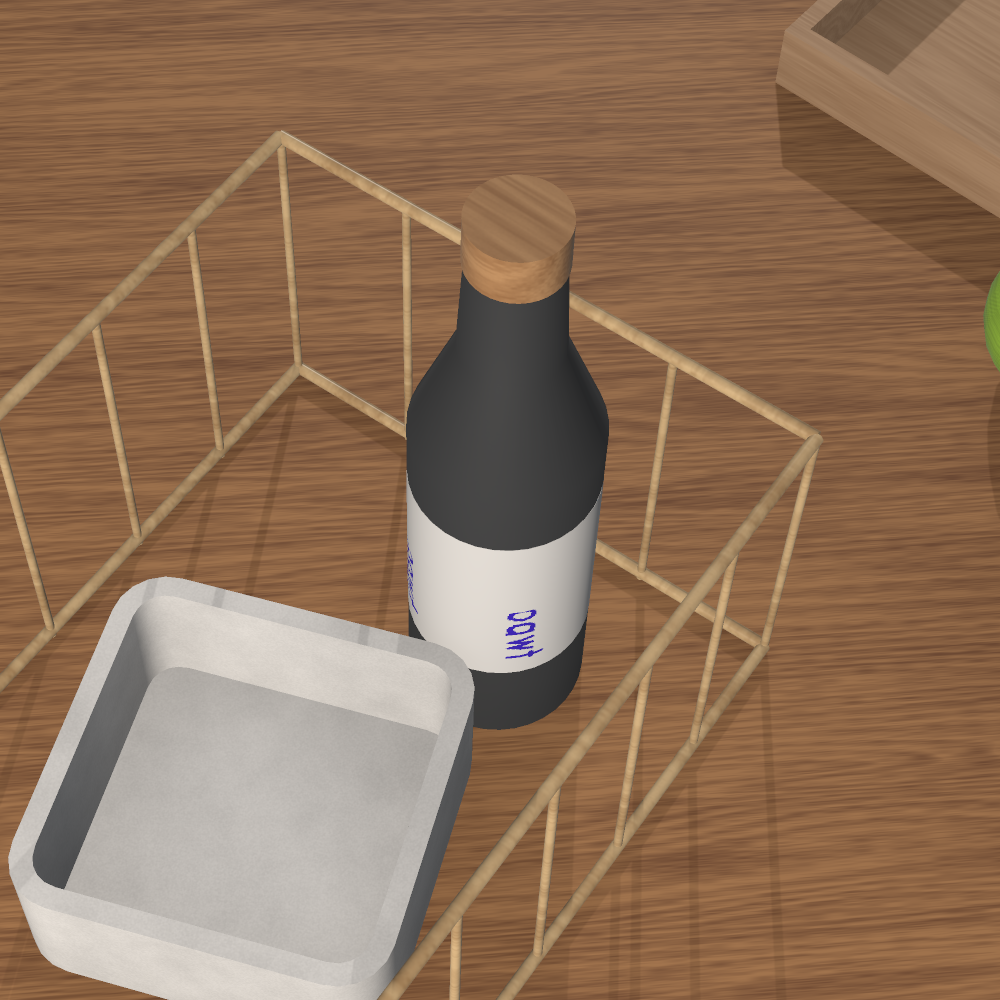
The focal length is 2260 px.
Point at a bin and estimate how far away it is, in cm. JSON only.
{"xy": [245, 800], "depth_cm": 74.6}
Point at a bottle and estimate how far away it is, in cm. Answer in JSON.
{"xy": [508, 462], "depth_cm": 64.1}
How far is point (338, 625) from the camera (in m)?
0.73
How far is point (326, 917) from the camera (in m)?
0.72
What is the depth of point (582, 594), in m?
0.72
